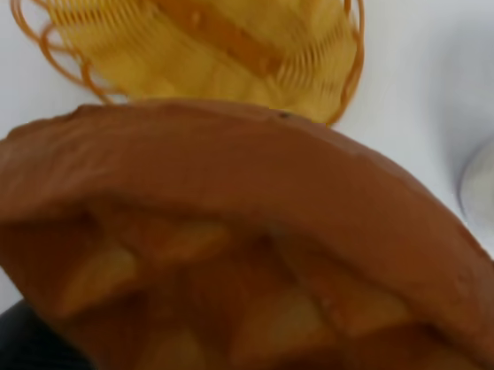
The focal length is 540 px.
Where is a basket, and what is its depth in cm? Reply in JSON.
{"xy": [258, 28], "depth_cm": 25.1}
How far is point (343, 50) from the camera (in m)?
0.269
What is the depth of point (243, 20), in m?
0.250
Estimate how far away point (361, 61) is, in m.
0.273
